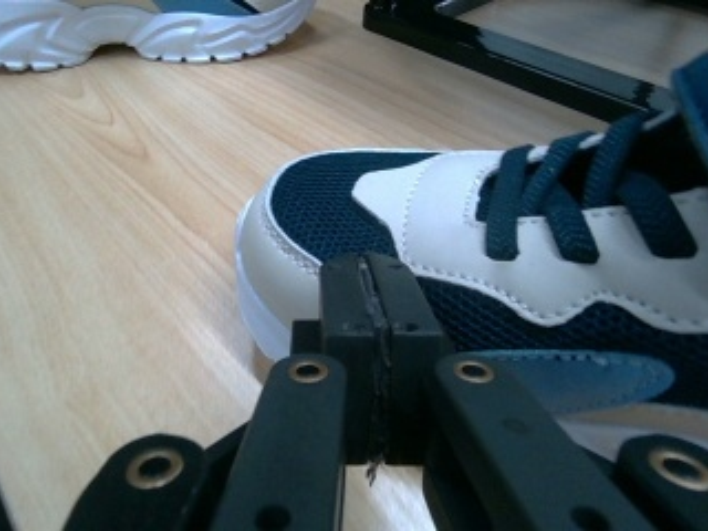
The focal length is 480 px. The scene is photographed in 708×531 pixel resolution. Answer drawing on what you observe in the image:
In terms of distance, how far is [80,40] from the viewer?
10.79 inches

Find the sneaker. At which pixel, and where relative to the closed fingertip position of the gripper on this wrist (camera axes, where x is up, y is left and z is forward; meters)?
(558, 255), offset (0.009, -0.048, 0.005)

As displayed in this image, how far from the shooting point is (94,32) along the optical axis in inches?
10.73

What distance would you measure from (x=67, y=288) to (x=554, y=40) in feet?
1.02

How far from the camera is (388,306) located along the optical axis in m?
0.08

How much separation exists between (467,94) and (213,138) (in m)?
0.14

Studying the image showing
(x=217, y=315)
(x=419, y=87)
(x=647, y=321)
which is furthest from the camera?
(x=419, y=87)

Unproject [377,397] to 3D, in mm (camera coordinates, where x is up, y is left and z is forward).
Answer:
(-21, -4, 78)

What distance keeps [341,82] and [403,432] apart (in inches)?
9.19

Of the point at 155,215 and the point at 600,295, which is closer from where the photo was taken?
the point at 600,295

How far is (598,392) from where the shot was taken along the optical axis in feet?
0.31

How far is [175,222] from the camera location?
189mm

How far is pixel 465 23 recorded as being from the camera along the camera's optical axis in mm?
301

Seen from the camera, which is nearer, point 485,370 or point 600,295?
point 485,370

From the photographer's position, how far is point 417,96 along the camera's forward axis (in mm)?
262

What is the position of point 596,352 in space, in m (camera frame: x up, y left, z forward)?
(-0.017, -0.047, 0.098)

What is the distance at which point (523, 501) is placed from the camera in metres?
0.05
